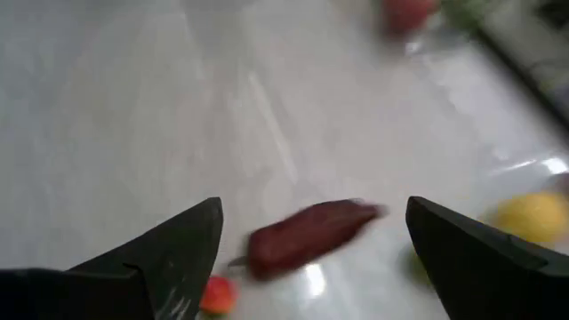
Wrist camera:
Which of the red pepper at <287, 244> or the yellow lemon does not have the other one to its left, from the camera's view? the red pepper
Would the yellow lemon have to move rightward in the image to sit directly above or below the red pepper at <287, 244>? no
